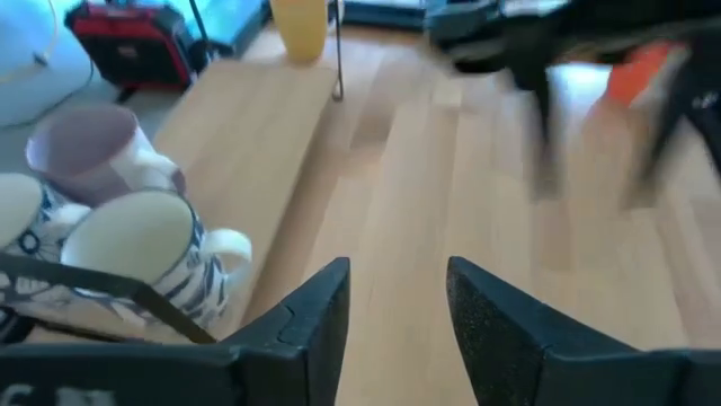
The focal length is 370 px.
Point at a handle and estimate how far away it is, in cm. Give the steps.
Position in the image: (227, 241)
Opposite edges: (206, 235), (249, 266)
Span in the image = √((249 − 206)² + (266 − 235)²) = 53 px
True span ≈ 3.8 cm
Depth = focal length × true span ÷ span in the image = 370 × 3.8 ÷ 53 = 26.5 cm
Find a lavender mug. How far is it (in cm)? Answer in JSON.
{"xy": [91, 153], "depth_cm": 33.1}
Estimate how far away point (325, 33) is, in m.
0.599
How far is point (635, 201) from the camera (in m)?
0.440
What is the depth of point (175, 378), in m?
0.035
